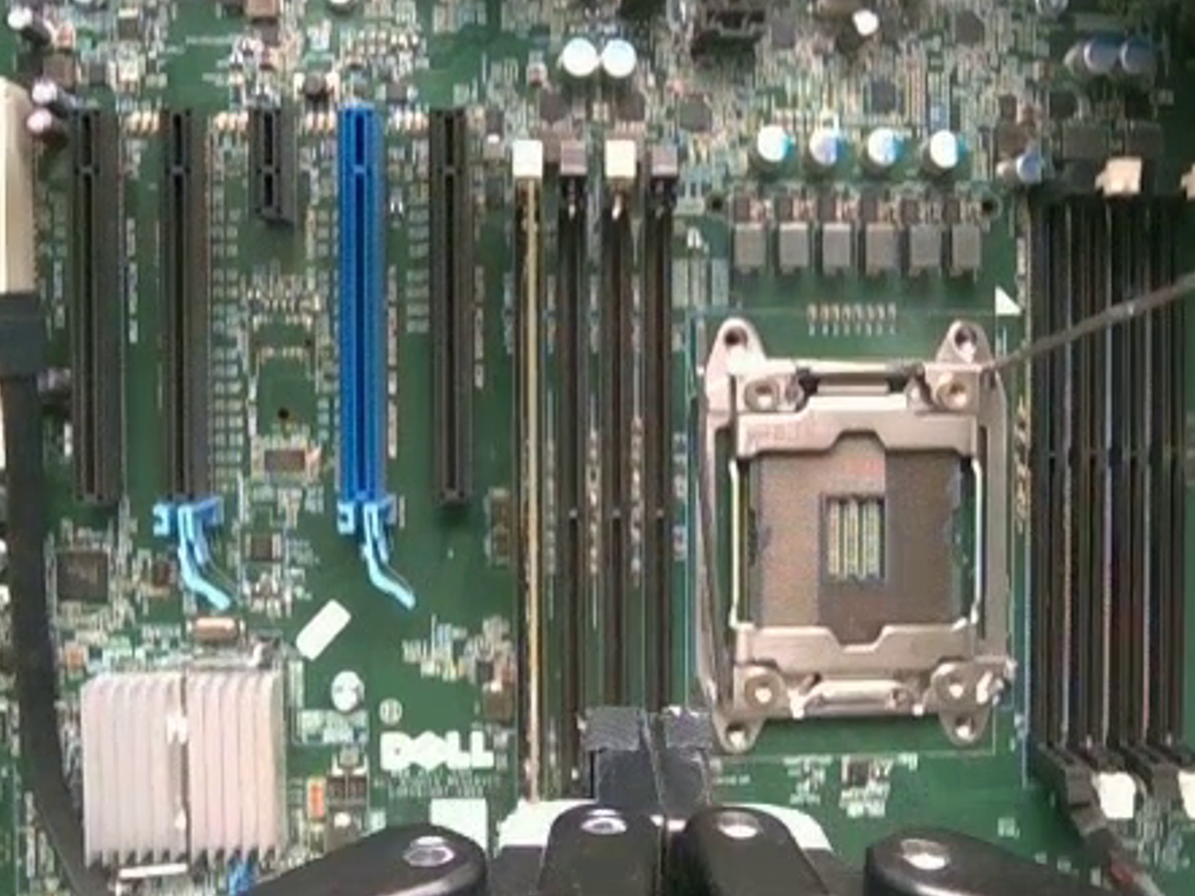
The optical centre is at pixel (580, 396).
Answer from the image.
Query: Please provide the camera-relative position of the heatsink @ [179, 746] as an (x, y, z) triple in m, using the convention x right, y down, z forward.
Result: [-0.092, 0.080, 0.242]
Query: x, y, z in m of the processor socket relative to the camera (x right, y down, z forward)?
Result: [0.064, 0.042, 0.253]
